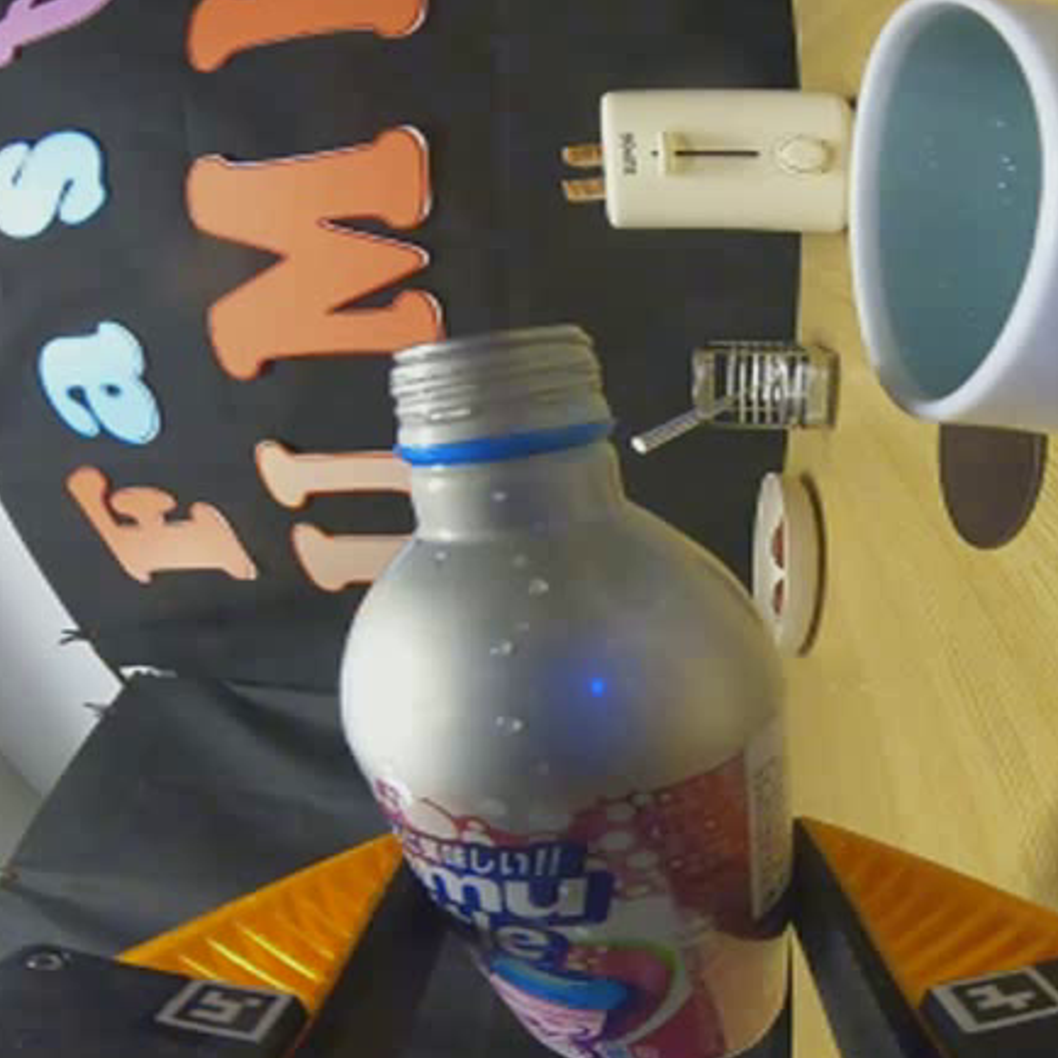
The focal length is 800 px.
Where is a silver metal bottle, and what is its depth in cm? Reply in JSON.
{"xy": [561, 676], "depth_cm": 9.5}
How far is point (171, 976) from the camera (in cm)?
7.6
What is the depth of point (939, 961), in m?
0.085
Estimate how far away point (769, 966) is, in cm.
12.7
